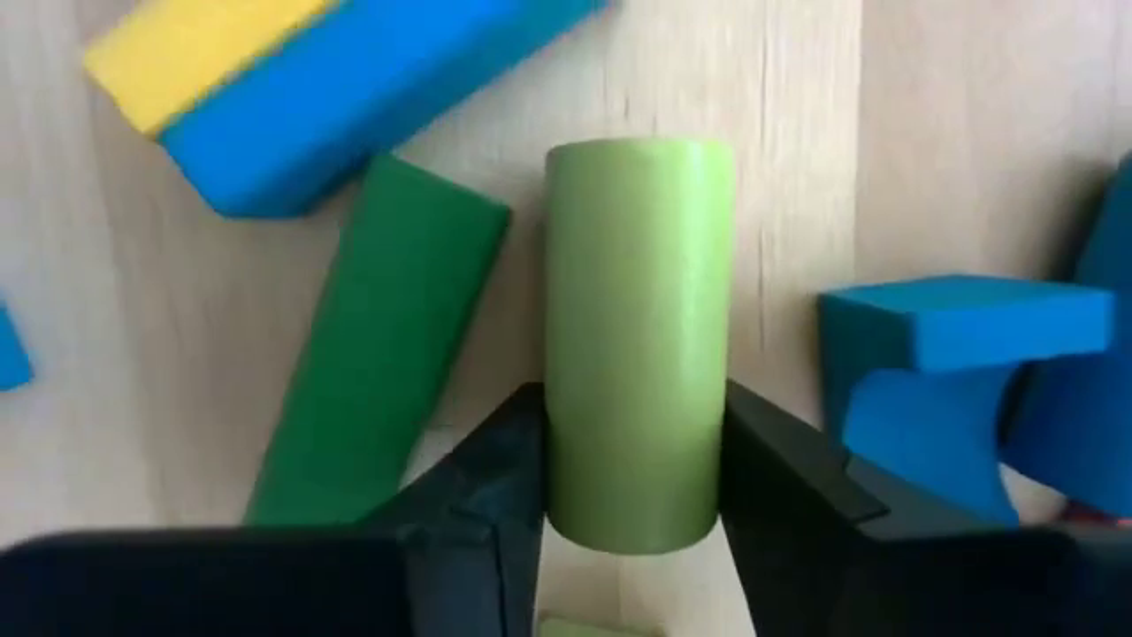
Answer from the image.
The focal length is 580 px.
> Is the light green cylinder down or up from the yellow bar seen at 183,45, going by the image?
A) up B) down
B) down
> Is the width of the light green cylinder under 4 cm?
A) No B) Yes
B) Yes
> With respect to the dark green bar seen at 421,236, is the yellow bar seen at 183,45 on the right or the left as seen in the photo?
A) right B) left
B) left
> relative to the dark green bar seen at 421,236, is the light green cylinder left or right in the picture?
A) right B) left
A) right
> with the dark green bar seen at 421,236 as reference, is the yellow bar seen at 183,45 up or down in the image
A) down B) up
B) up
